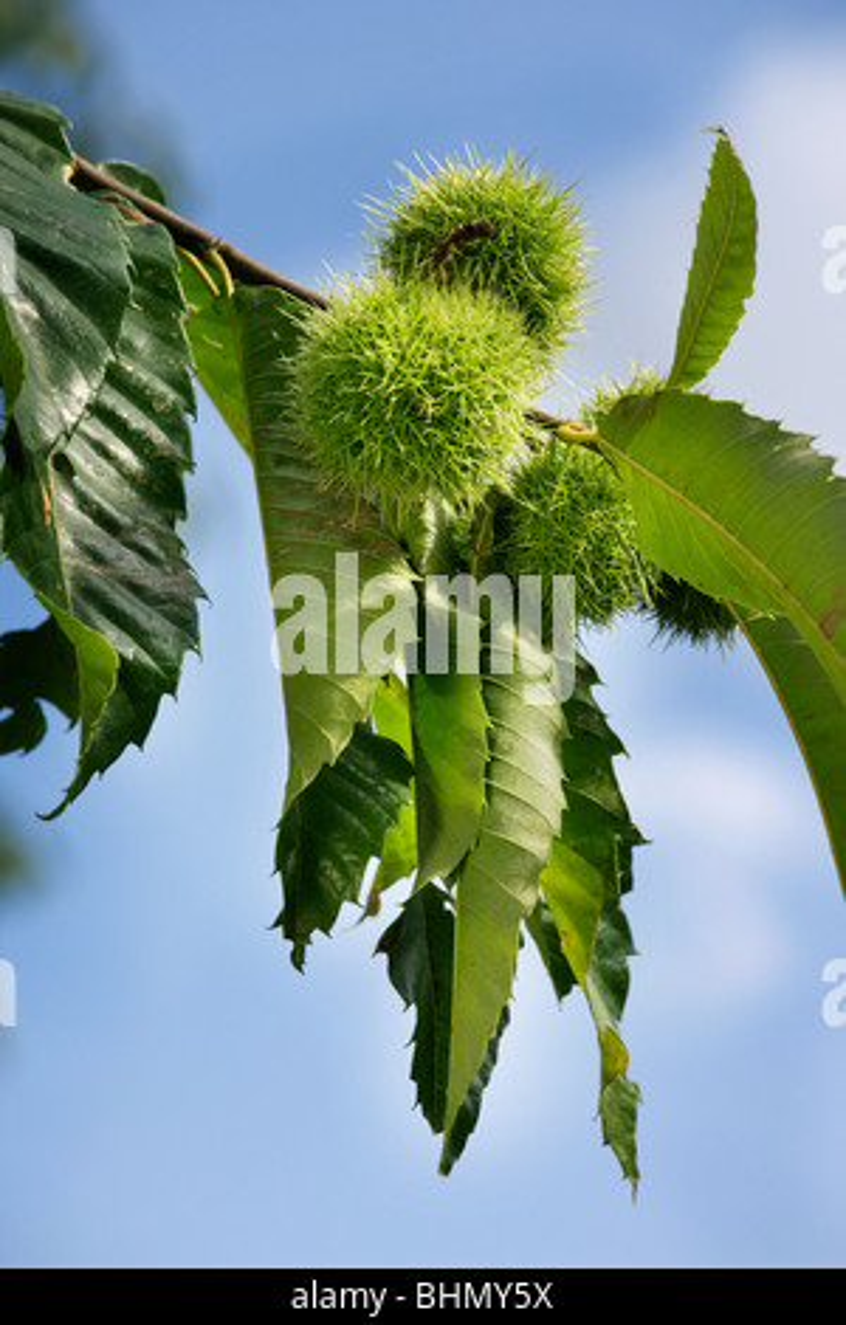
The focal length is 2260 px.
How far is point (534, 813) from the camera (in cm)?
53.6
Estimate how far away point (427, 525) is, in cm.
56.1
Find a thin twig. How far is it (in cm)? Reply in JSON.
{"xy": [269, 274], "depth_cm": 57.8}
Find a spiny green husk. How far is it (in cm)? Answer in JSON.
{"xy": [413, 390], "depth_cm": 52.1}
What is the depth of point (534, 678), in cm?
55.6
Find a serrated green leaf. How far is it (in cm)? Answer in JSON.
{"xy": [314, 548], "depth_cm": 54.5}
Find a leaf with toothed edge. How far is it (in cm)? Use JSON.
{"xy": [500, 861], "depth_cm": 53.0}
